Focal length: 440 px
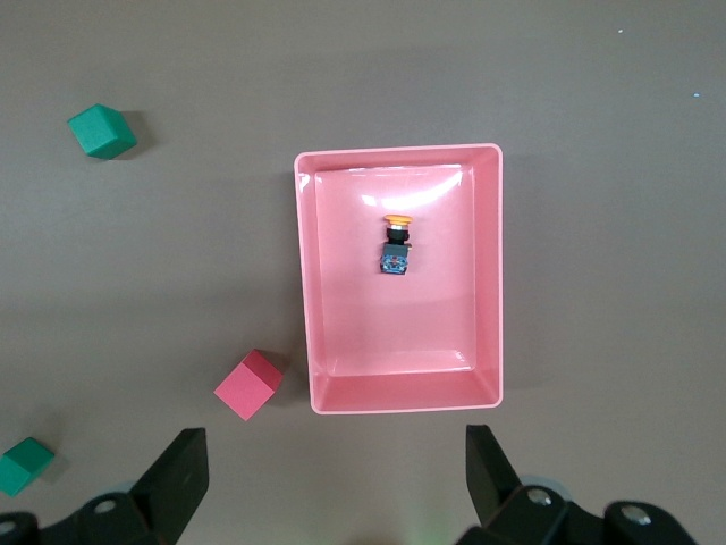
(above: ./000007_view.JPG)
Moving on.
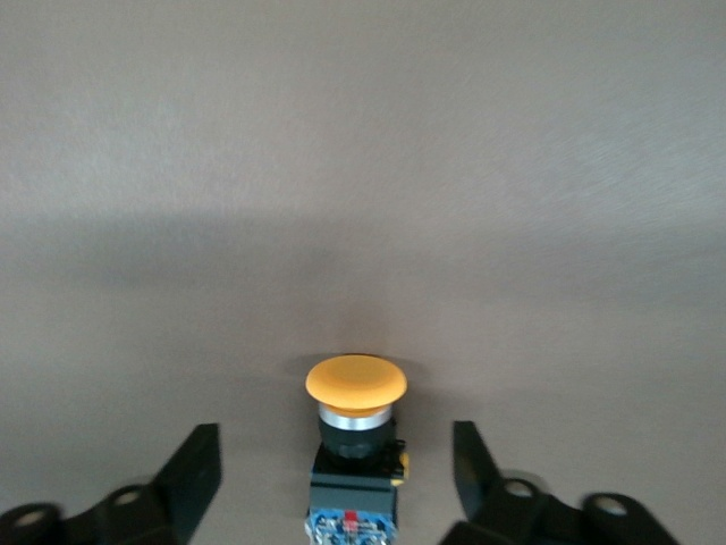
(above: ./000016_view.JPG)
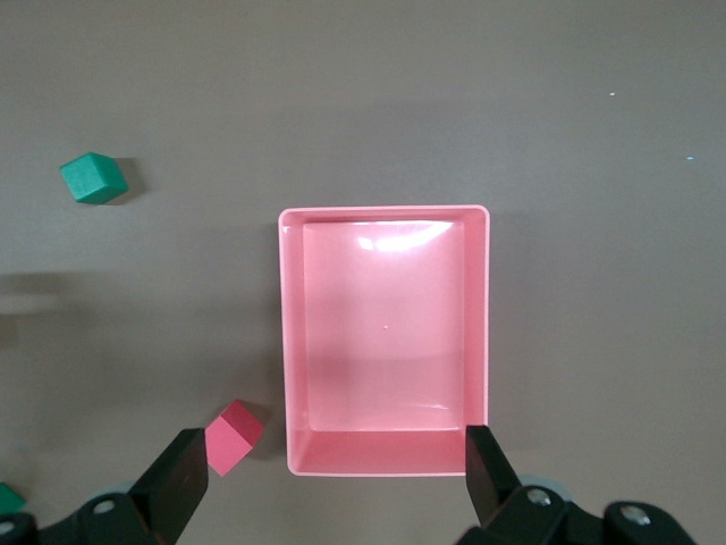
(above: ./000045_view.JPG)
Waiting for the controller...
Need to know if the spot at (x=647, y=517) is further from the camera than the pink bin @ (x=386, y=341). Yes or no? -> no
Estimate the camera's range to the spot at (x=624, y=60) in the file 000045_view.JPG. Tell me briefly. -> Its depth is about 56.4 cm.
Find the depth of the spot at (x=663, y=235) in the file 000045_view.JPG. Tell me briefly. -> Somewhere near 58.2 cm.
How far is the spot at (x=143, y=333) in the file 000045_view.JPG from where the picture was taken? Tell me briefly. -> Looks like 62.1 cm.
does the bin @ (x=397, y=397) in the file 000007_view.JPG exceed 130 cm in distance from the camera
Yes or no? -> no
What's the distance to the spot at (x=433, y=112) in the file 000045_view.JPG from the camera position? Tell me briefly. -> Looks like 57.9 cm.
